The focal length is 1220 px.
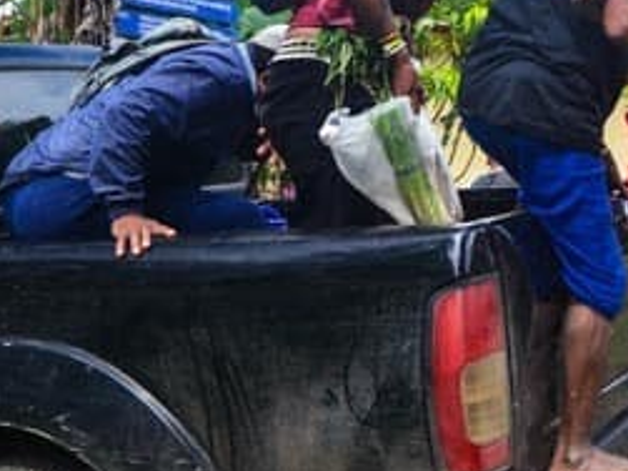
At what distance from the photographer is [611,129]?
51.3 ft

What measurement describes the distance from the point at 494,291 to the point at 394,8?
1.27 m

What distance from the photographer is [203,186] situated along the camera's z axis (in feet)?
13.0

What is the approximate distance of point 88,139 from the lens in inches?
132

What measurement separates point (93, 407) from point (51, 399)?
0.40 ft

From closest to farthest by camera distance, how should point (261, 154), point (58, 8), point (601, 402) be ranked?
point (601, 402) < point (261, 154) < point (58, 8)

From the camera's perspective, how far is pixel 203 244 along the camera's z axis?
2.80 meters

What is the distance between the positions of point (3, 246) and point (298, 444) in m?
1.03

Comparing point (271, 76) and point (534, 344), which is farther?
point (271, 76)

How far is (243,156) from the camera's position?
12.6 ft

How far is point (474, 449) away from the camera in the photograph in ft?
8.19

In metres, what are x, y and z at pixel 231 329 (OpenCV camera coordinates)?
(-0.18, 0.20, 2.68)

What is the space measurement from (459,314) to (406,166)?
1.58 ft

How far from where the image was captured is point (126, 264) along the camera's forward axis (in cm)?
287

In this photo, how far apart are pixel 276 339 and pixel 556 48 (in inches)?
43.6

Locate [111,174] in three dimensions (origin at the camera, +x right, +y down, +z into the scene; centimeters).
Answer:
(-50, -15, 311)

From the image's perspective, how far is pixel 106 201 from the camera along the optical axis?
122 inches

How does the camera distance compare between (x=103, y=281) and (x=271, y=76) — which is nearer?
(x=103, y=281)

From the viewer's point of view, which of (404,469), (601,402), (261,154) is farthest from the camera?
(261,154)

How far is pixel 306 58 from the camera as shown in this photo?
340 centimetres

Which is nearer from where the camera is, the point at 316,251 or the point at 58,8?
the point at 316,251

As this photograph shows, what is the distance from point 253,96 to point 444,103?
30.0 feet

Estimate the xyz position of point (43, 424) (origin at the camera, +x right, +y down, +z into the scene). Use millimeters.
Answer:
(-610, 427, 2881)
